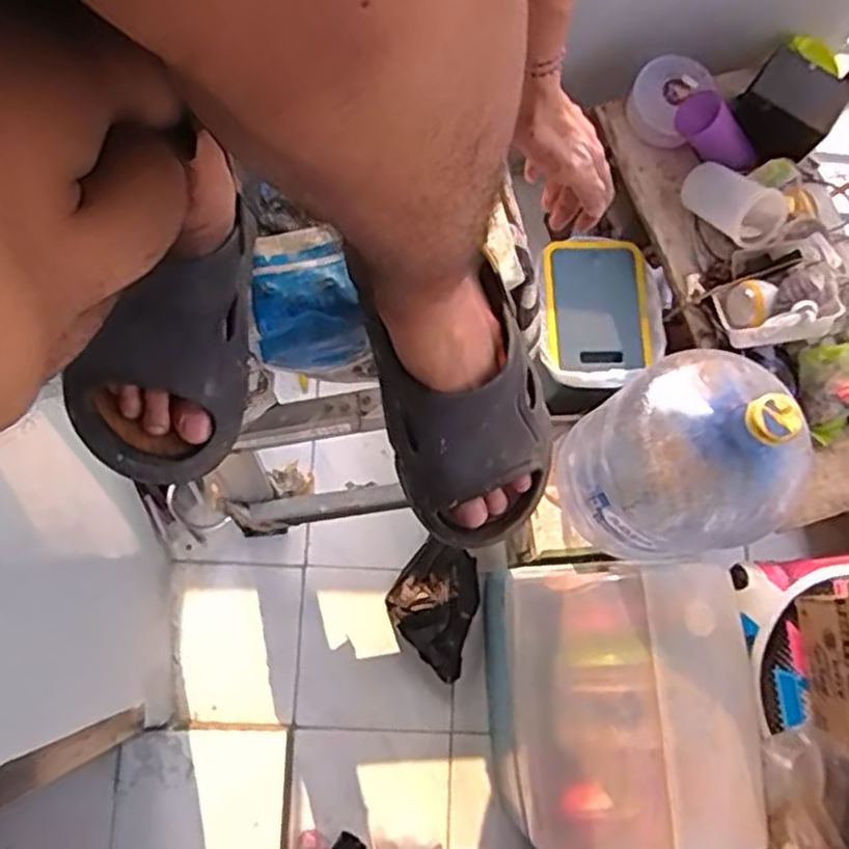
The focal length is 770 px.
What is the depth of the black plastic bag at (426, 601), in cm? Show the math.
Endpoints: (443, 543), (443, 682)
Actual size ≈ 27.0 cm
Apparent size = 682 − 543 = 139 px
Distance from the camera = focal length × actual size / apparent size = 770 × 27.0 / 139 = 149.6 cm
